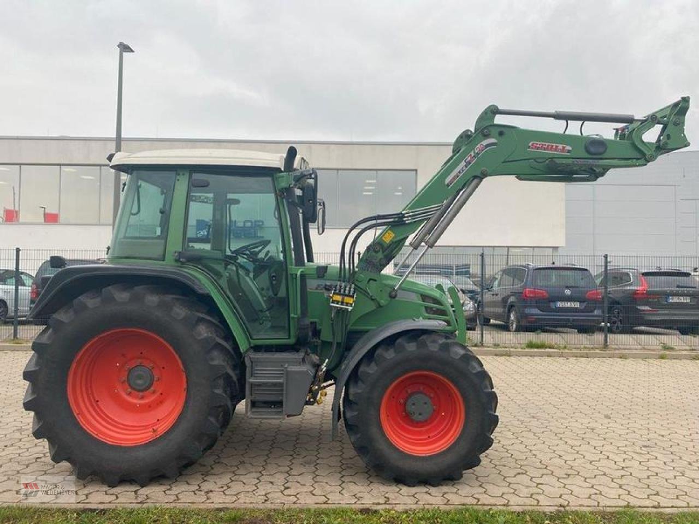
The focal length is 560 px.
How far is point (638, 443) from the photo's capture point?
554 cm

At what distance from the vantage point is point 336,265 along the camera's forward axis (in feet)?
17.6

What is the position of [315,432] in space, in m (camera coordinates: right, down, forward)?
(-0.35, 1.76, 5.78)

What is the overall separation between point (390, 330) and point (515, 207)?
70.3ft

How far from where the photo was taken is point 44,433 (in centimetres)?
421

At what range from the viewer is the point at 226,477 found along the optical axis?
14.7 ft

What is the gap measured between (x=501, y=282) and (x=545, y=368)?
12.8 feet

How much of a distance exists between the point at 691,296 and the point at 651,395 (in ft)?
18.8

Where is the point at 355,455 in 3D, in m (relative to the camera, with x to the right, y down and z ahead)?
(0.06, 1.74, 5.02)

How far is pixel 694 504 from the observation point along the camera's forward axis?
411 centimetres

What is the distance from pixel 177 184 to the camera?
185 inches

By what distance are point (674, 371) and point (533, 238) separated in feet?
50.1

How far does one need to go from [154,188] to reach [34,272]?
38.6ft

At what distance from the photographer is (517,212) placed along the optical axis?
2461cm

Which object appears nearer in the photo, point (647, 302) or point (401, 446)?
point (401, 446)

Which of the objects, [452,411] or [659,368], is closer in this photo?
[452,411]

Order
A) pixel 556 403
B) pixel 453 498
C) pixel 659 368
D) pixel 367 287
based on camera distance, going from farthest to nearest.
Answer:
pixel 659 368, pixel 556 403, pixel 367 287, pixel 453 498

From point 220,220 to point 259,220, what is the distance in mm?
325

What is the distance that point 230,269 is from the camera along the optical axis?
15.5 feet

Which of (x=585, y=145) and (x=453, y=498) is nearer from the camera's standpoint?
(x=453, y=498)

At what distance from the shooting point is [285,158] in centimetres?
470

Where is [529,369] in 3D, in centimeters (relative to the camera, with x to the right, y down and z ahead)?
(317, 190, 982)

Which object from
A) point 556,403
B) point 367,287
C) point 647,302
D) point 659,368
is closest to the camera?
point 367,287
